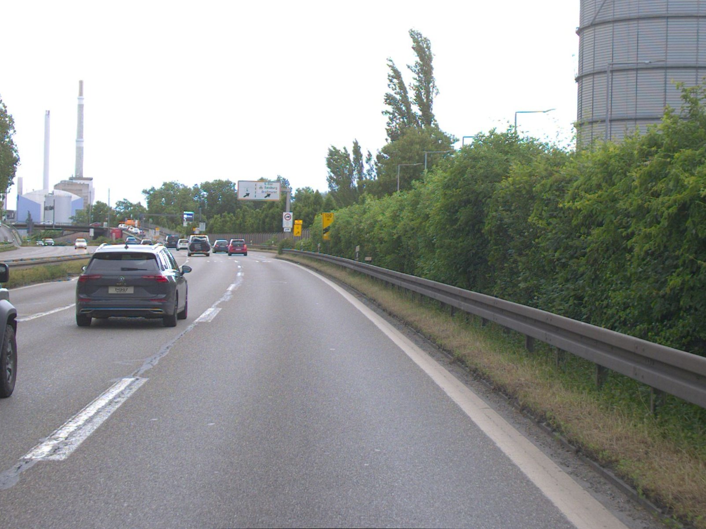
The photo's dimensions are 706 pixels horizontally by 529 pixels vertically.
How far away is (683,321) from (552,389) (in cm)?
152

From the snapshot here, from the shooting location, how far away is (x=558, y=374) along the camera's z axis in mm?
15083

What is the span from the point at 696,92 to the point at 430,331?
11.6m

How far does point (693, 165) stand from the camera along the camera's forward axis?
1209cm

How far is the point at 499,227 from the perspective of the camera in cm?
2526

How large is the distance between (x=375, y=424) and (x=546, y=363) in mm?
3761

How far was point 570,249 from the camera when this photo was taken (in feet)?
61.2

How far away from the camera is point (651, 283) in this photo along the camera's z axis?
13849 millimetres

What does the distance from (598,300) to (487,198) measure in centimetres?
972

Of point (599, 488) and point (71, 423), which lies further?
point (71, 423)

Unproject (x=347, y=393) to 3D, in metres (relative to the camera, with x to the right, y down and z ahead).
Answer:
(-0.06, 1.30, 15.23)

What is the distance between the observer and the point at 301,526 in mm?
8225

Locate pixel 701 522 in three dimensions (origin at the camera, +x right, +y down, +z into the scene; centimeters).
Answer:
(178, 131, 776)

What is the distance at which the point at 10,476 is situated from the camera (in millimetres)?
9818

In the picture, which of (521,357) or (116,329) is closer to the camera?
(521,357)

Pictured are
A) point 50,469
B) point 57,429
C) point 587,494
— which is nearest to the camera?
point 587,494

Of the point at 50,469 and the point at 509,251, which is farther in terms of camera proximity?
the point at 509,251

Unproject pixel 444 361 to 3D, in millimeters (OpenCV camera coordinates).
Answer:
(1185, 1251, 19661)

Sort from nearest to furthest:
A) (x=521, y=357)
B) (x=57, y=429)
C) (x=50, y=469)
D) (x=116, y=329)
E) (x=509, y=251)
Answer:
(x=50, y=469)
(x=57, y=429)
(x=521, y=357)
(x=509, y=251)
(x=116, y=329)

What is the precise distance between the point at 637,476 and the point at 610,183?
23.6ft

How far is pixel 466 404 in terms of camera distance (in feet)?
47.0

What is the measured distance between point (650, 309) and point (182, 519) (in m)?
6.64

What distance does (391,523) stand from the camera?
826 centimetres
